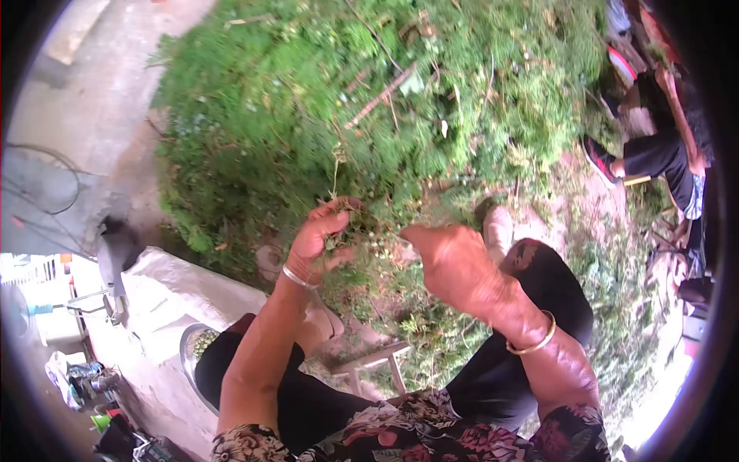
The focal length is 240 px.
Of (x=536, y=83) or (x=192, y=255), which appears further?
(x=192, y=255)

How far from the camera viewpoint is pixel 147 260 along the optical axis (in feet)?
1.95

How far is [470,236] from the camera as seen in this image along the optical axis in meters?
0.21

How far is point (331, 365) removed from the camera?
26.57 inches

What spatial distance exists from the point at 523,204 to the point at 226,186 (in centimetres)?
92.2

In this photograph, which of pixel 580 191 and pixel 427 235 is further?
pixel 580 191

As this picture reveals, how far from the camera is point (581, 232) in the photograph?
0.53 meters

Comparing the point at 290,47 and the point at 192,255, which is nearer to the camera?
the point at 290,47

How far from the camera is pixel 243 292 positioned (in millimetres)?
658

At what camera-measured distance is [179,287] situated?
0.57 m

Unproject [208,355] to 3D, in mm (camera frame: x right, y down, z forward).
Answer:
(-263, 233, 301)

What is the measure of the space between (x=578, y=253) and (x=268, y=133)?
100.7 centimetres

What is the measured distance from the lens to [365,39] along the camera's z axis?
13.97 inches

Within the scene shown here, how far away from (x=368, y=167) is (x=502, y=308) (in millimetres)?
476

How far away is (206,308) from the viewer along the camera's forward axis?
1.857 ft

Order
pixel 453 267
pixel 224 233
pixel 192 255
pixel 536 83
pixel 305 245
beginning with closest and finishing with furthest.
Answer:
pixel 453 267
pixel 305 245
pixel 536 83
pixel 224 233
pixel 192 255

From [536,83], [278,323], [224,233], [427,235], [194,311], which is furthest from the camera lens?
[224,233]

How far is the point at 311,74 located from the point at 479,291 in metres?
0.53

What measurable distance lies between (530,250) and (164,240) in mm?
1328

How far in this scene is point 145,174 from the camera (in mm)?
793

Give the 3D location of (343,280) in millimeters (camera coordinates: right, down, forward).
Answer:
(-44, 166, 660)

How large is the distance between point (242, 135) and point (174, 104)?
0.36 metres

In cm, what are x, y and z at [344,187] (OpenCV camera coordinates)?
(-4.1, -9.2, 64.0)
